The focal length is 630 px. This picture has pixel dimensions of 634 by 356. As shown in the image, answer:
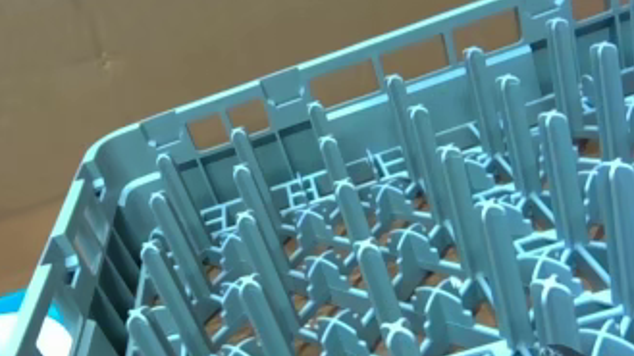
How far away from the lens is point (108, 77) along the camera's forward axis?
1.901 ft

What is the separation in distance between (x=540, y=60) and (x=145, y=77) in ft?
1.127

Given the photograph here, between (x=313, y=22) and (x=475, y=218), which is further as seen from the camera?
(x=313, y=22)

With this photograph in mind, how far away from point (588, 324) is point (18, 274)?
1.455ft

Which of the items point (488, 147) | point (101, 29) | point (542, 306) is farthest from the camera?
point (101, 29)

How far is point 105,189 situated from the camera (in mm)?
428

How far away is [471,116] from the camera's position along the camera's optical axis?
47.7cm

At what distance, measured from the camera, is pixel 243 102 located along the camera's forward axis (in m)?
0.462

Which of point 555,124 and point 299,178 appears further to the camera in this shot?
point 299,178

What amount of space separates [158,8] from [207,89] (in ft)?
0.295

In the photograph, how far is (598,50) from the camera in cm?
39.7

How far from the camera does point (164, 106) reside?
0.600 meters

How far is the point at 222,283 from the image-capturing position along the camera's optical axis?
43.3 centimetres

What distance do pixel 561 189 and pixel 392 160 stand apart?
158 millimetres

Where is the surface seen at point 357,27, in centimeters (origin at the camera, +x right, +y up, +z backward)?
(3.6, 14.0, -58.7)

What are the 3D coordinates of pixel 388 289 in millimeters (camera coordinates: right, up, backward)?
(31, -50, -293)

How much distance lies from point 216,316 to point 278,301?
0.081 m

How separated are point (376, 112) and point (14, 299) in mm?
316

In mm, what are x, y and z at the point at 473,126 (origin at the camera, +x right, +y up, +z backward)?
(112, 39, -478)

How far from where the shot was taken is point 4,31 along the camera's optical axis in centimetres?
54.6

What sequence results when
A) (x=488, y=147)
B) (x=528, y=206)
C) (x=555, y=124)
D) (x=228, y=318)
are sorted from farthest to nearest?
(x=488, y=147)
(x=528, y=206)
(x=228, y=318)
(x=555, y=124)

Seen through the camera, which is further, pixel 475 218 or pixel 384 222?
pixel 384 222

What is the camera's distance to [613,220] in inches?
11.21
